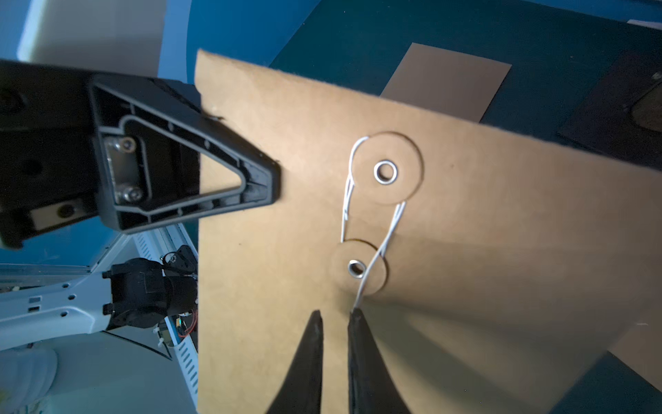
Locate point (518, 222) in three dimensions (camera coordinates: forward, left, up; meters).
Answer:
(0.077, -0.062, -0.009)

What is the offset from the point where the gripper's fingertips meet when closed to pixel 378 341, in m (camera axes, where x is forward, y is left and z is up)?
(0.012, -0.021, -0.013)

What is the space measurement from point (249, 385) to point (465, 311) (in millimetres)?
136

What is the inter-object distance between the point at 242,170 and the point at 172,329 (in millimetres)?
532

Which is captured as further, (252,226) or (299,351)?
(252,226)

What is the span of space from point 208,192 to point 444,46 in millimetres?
481

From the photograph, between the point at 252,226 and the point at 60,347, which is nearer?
the point at 252,226

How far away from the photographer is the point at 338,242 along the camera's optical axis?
0.102 metres

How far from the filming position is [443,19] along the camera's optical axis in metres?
0.442

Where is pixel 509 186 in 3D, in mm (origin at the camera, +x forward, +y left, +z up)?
(76, -58, 2)

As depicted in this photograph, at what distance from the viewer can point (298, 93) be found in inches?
3.47

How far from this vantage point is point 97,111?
0.095m

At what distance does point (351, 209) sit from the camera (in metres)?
0.097

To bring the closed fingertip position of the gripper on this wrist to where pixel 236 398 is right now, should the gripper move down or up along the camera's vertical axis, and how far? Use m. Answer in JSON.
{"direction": "down", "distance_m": 0.076}

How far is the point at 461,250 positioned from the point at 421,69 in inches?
16.76

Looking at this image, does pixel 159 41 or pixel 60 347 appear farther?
pixel 60 347

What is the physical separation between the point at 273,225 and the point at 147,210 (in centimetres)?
6.0

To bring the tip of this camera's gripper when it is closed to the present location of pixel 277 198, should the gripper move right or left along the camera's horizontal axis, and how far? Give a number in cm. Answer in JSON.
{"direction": "left", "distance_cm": 2.5}

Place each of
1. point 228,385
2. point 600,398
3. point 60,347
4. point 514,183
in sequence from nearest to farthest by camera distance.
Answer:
point 514,183, point 228,385, point 600,398, point 60,347

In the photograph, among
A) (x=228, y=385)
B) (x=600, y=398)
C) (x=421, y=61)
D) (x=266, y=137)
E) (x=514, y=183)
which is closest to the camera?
(x=514, y=183)

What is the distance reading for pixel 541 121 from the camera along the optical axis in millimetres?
330

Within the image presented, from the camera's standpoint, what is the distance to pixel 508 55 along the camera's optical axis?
0.375 m

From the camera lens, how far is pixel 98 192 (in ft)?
0.361

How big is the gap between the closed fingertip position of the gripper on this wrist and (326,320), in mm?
19

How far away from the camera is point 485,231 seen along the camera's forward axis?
0.270 ft

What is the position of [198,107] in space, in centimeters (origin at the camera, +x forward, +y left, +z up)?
(10.6, 6.1, 3.7)

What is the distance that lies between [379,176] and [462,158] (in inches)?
1.13
